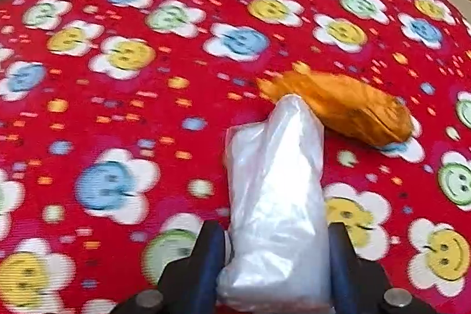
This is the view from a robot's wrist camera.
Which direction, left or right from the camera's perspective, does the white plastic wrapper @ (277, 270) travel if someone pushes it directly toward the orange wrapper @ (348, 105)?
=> right
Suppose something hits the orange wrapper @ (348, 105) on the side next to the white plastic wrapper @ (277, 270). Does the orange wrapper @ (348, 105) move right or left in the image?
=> right
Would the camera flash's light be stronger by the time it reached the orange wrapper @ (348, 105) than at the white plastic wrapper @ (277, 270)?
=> no
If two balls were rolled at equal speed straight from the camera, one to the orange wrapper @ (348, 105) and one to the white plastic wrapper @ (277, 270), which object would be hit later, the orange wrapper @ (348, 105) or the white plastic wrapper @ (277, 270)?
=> the orange wrapper
